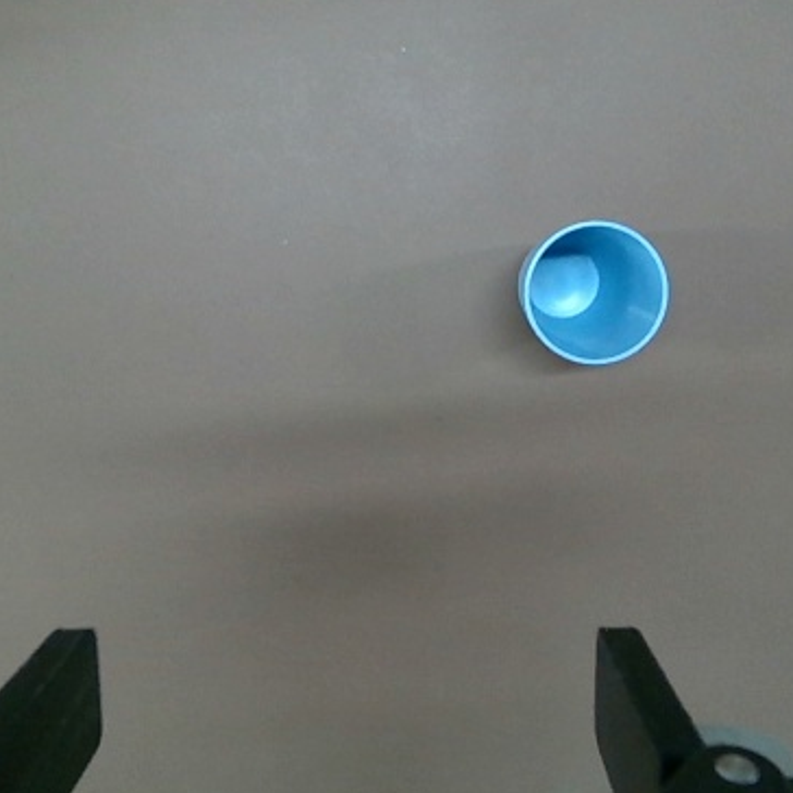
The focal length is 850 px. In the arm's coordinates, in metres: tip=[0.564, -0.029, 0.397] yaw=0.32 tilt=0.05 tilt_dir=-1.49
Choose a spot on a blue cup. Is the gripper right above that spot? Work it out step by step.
Blue cup: pixel (593, 286)
Going straight down, the gripper lands at: (395, 338)
Offset right in the picture ≈ 0.132 m
Offset up in the picture ≈ 0.032 m
Picture right, in the arm's axes = (cos(yaw), sin(yaw)) = (cos(0.32), sin(0.32)) = (0.949, 0.315)
Picture up, in the arm's axes = (-sin(yaw), cos(yaw)) = (-0.315, 0.949)
Move = offset right × picture right + offset up × picture up = 0.132 × (0.949, 0.315) + 0.032 × (-0.315, 0.949) = (0.115, 0.072) m
Goal = tip + move = (0.564, -0.029) + (0.115, 0.072) = (0.679, 0.043) m
Length of the move = √(0.115² + 0.072²) = 0.136 m
Lined up (within 0.02 m)? 0.136 ≥ 0.02, so no
